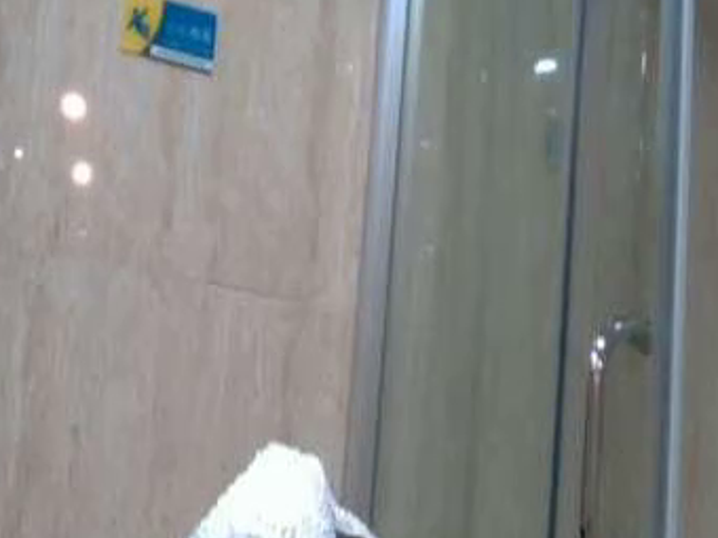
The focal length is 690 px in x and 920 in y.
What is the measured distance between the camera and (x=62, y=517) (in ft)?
2.611

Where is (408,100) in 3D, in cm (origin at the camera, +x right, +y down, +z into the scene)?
(6.6, -17.6, 99.3)

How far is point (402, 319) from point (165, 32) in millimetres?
429

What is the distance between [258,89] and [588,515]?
1.979ft

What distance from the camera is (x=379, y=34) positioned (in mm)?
1014

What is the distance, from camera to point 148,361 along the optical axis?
33.57 inches

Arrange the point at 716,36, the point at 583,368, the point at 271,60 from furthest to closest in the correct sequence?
the point at 716,36, the point at 271,60, the point at 583,368

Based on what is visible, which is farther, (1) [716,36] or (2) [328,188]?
(1) [716,36]

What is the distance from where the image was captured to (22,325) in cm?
80.1

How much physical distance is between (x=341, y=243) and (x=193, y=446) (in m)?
0.291

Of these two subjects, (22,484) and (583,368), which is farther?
(22,484)

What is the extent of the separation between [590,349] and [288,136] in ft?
1.645

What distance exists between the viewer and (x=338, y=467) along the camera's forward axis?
3.067 feet

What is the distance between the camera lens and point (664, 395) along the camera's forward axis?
547 millimetres

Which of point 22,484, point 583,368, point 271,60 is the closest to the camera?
point 583,368

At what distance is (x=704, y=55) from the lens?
1.252 m

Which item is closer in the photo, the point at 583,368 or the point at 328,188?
the point at 583,368

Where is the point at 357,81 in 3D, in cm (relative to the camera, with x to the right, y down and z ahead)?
(-0.5, -19.8, 99.9)

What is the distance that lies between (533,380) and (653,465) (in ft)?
0.429

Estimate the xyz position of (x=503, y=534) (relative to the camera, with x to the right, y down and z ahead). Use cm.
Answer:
(13.4, 18.9, 65.7)

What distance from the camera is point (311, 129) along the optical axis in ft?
3.169

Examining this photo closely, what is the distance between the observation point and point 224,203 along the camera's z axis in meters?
0.911

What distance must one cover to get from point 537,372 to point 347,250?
1.248 ft
